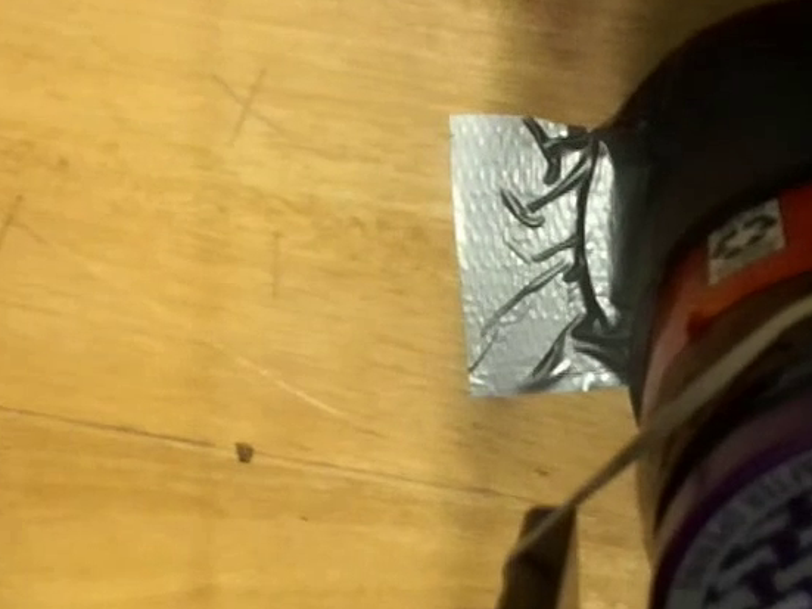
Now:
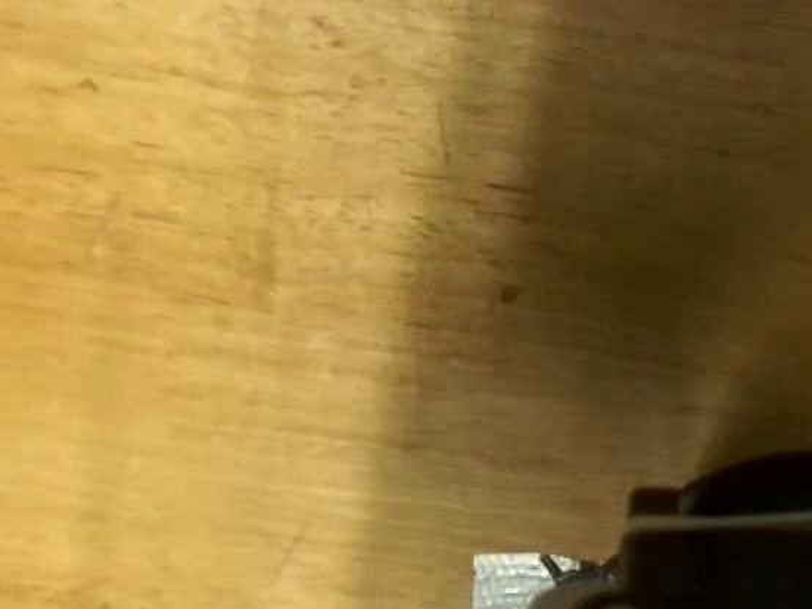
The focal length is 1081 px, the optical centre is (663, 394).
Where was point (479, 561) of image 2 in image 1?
[456, 122]
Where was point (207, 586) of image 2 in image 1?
[165, 140]
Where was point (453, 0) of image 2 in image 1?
out of view
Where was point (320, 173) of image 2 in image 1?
out of view
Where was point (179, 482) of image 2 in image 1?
[119, 16]
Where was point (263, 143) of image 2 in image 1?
out of view
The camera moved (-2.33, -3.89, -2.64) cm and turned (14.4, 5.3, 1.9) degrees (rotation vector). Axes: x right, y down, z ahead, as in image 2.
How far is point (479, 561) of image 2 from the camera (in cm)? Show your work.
Same point in image 1: (456, 122)
Lens distortion: small
Corrected for the turn = (456, 122) rotated by (-14.4, -5.3, -1.9) degrees = (353, 405)
Parallax in y = 405 - 561 = -156 px
Pixels from centre = 405 - 394 = 11 px
Depth = (focal length * move down - pixels from centre * move ahead) / parallax = (1081 * (-3.89) - 11 * (-2.64)) / (-156) = (-4205.09 - (-29.04)) / (-156) = -4176.05 / (-156) = 26.8 cm
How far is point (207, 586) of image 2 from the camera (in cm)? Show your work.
Same point in image 1: (165, 140)
Lens distortion: small
Corrected for the turn = (165, 140) rotated by (-14.4, -5.3, -1.9) degrees = (49, 429)
Parallax in x = 49 - 207 = -158 px
Pixels from centre = 49 - 663 = -614 px
Depth = (focal length * move right - pixels from centre * move ahead) / parallax = (1081 * (-2.33) - (-614) * (-2.64)) / (-158) = (-2518.73 - 1620.96) / (-158) = -4139.69 / (-158) = 26.2 cm
